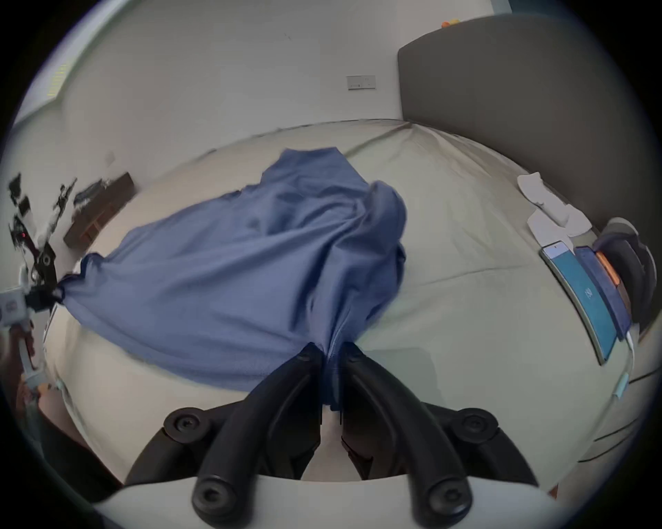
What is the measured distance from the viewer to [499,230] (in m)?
0.16

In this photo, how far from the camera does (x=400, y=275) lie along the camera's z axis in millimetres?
142

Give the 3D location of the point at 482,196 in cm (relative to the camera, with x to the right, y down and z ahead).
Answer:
(21.5, -9.7, 21.3)

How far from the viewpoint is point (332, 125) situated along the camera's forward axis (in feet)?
3.32

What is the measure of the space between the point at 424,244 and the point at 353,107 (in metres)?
1.24

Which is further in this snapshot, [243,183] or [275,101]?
[275,101]

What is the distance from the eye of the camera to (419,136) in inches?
21.58

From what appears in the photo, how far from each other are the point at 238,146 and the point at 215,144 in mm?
303

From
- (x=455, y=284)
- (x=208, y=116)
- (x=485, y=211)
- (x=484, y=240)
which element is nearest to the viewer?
(x=455, y=284)

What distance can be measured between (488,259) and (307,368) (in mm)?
168

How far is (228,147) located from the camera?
1.00 metres

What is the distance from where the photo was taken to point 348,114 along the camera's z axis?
0.99 meters

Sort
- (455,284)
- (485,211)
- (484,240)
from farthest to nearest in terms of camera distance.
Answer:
(485,211)
(484,240)
(455,284)

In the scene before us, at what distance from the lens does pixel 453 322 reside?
0.11 metres

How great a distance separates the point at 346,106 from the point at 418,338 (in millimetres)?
1321

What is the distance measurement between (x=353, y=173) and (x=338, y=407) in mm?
294

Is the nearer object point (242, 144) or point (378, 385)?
point (378, 385)

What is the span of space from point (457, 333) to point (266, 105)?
54.35 inches

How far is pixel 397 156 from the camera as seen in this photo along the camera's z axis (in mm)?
354

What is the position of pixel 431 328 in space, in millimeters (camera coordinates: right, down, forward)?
(64, 40, 110)

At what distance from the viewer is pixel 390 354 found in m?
0.11

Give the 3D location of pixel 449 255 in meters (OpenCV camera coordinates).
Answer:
(0.101, -0.008, 0.147)

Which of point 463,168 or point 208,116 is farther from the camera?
point 208,116
